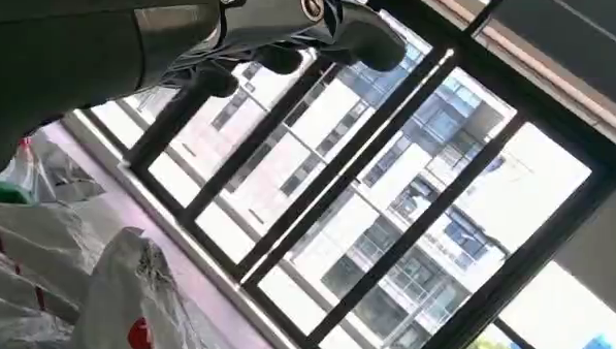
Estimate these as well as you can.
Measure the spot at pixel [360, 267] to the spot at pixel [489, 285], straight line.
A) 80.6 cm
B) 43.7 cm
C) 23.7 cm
A) 80.6 cm
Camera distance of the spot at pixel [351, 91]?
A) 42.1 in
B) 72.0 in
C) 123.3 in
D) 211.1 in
C) 123.3 in
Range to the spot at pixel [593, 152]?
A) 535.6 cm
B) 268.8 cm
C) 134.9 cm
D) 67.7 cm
B) 268.8 cm
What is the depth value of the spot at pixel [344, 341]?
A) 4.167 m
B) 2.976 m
B) 2.976 m
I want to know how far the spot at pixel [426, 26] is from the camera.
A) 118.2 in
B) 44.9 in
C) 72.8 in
A) 118.2 in
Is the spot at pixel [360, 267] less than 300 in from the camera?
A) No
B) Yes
B) Yes
